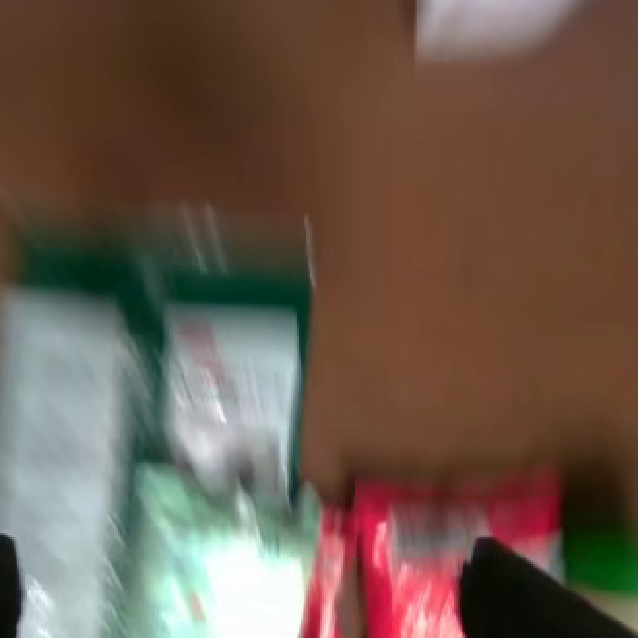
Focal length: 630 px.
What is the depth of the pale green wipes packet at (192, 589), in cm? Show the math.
Real span: about 7.2 cm
Edges: (129, 580), (303, 605)
Span in pixels = sqrt((303 - 129)^2 + (605 - 580)^2) = 176 px
Depth = focal length * real span / span in pixels = 630 * 7.2 / 176 = 25.8 cm
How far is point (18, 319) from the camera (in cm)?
26.6
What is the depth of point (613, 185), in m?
0.34
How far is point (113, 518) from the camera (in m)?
0.26
